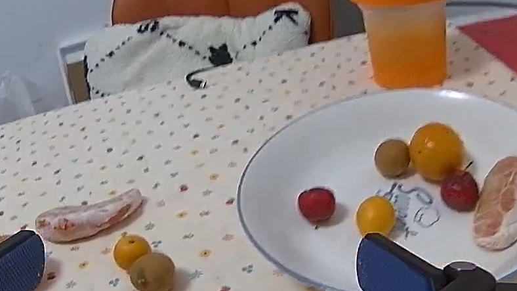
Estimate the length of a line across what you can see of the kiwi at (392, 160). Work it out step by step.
Actual size ≈ 2.7 cm
Edges: (392, 138), (392, 179)
Size in the image = 179 - 138 = 41 px
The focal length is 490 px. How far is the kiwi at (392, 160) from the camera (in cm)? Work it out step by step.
Distance from the camera = focal length · actual size / size in the image = 490 · 2.7 / 41 = 32.3 cm
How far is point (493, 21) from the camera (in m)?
0.523
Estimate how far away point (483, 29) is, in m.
0.506
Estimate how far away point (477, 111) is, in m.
0.307
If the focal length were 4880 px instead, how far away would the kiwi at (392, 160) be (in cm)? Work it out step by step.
Distance from the camera = focal length · actual size / size in the image = 4880 · 2.7 / 41 = 321.4 cm
